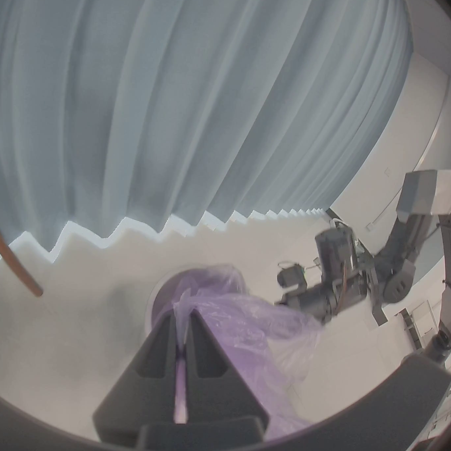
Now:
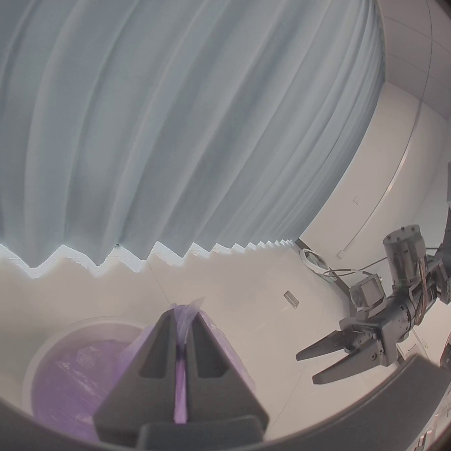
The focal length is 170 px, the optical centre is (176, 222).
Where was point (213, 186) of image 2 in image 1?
[254, 160]
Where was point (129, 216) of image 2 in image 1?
[183, 189]
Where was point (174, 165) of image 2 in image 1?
[224, 144]
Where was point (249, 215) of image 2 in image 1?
[283, 185]
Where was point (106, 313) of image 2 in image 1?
[169, 271]
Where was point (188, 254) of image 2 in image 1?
[229, 220]
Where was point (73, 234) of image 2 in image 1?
[135, 207]
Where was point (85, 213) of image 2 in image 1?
[148, 189]
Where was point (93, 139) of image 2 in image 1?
[158, 126]
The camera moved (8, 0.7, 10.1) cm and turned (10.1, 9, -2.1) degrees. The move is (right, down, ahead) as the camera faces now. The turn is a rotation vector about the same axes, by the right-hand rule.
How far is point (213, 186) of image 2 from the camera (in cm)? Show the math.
Match in image 1: (254, 160)
Lens distortion: too large to triangulate
Depth by eye ≈ 58.9 cm
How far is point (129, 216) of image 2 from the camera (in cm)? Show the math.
Match in image 1: (183, 189)
Lens distortion: small
With the camera's turn undone = (183, 189) rotated by (-10.1, -9, 2.1) degrees = (157, 219)
Parallax in x = 157 - 129 = 28 px
Pixels from centre = 157 - 176 = -19 px
Depth = (focal length · move right - pixels from centre · move ahead) / parallax = (170 · 8 - (-19) · 10.1) / 28 = (1360 - (-191.9)) / 28 = 1551.9 / 28 = 55.4 cm
